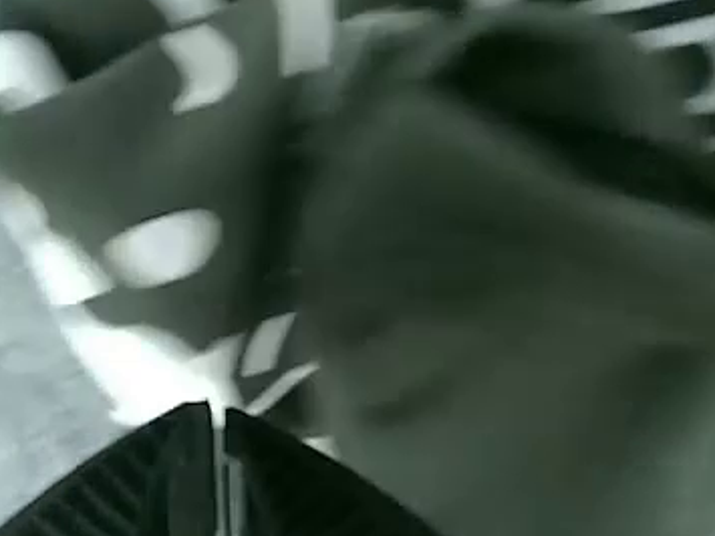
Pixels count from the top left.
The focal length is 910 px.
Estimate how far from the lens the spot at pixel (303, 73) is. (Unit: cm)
The camera sees the spot at pixel (303, 73) at a depth of 13.1 cm.

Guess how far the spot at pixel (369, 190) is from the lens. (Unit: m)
The camera sees the spot at pixel (369, 190) at a depth of 0.133 m.

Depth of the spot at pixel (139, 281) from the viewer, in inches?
In camera coordinates, the spot at pixel (139, 281) has a depth of 5.4 in.

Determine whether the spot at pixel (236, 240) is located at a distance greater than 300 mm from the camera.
No

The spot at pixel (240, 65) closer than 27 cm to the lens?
Yes

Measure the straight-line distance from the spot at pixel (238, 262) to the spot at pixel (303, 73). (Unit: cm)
A straight line from the spot at pixel (238, 262) to the spot at pixel (303, 73) would be 3.0 cm long.

